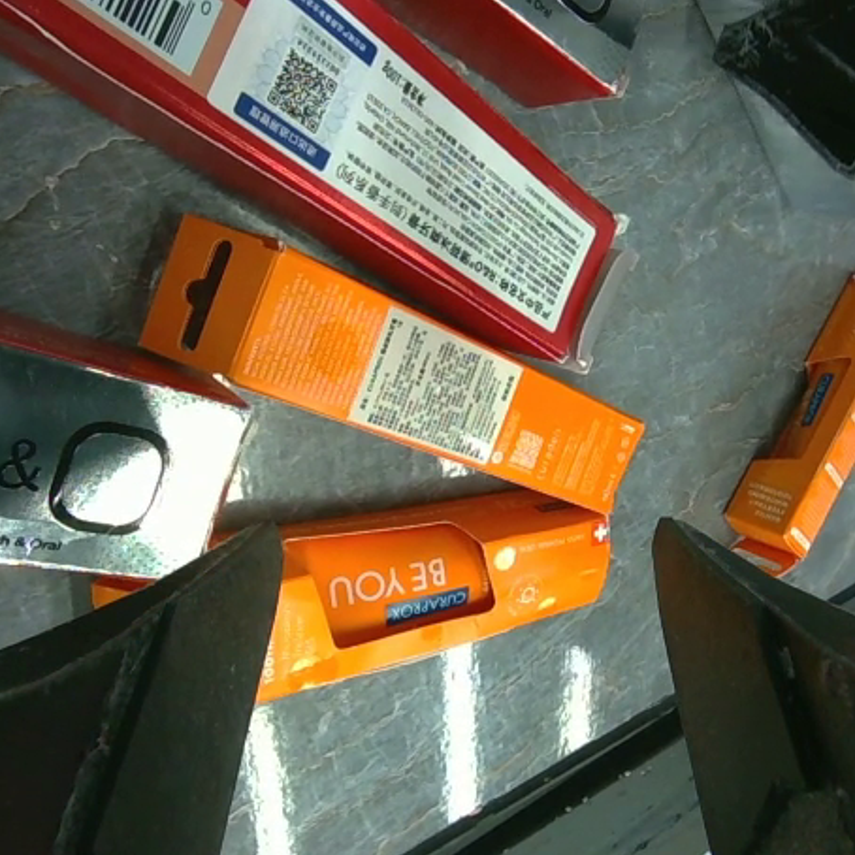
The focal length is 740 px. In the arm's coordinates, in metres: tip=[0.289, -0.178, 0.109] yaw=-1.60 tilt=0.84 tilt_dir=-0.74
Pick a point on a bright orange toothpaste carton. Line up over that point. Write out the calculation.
Bright orange toothpaste carton: pixel (385, 590)
Where the gripper would land: (276, 435)
Offset right in the image ≈ 0.024 m
Offset up in the image ≈ -0.052 m
Image right, in the arm's axes = (cos(yaw), sin(yaw)) = (cos(-1.60), sin(-1.60)) = (-0.029, -1.000)
Image up, in the arm's axes = (-sin(yaw), cos(yaw)) = (1.000, -0.029)
Move = offset right · image right + offset up · image up = 0.024 · (-0.029, -1.000) + (-0.052) · (1.000, -0.029) = (-0.053, -0.022) m
New position = tip + move = (0.289, -0.178) + (-0.053, -0.022) = (0.236, -0.200) m
Distance to move = √((-0.053)² + (-0.022)²) = 0.057 m
Already lined up (within 0.02 m)? 0.057 ≥ 0.02, so no
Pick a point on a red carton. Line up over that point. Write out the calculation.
Red carton: pixel (302, 96)
Where the gripper would land: (276, 435)
Offset right in the image ≈ -0.005 m, ignoring height (the point only appears right of the landing spot because of the viewpoint)
Offset up in the image ≈ 0.090 m
Image right, in the arm's axes = (cos(yaw), sin(yaw)) = (cos(-1.60), sin(-1.60)) = (-0.029, -1.000)
Image up, in the arm's axes = (-sin(yaw), cos(yaw)) = (1.000, -0.029)
Move = offset right · image right + offset up · image up = -0.005 · (-0.029, -1.000) + 0.090 · (1.000, -0.029) = (0.090, 0.002) m
New position = tip + move = (0.289, -0.178) + (0.090, 0.002) = (0.379, -0.176) m
Distance to move = √(0.090² + 0.002²) = 0.090 m
Already lined up (within 0.02 m)? 0.090 ≥ 0.02, so no
